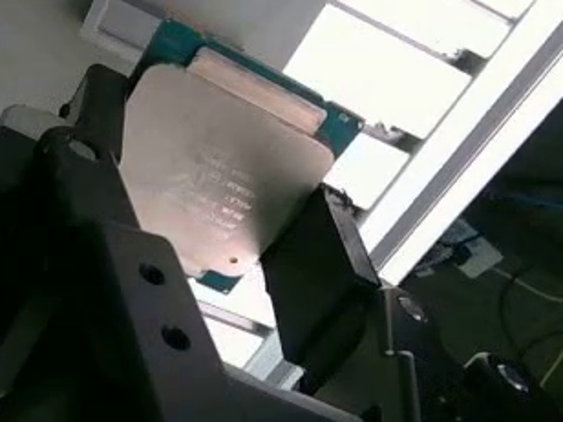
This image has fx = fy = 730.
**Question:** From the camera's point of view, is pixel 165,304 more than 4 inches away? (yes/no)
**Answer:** no

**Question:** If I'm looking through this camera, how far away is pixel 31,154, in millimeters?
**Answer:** 107 millimeters

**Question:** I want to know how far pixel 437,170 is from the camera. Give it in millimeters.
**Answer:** 319 millimeters

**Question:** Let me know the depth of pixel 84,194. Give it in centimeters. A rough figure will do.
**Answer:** 9 centimeters

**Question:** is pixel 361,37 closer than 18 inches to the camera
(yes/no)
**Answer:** yes

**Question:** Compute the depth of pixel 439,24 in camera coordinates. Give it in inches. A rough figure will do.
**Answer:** 11 inches

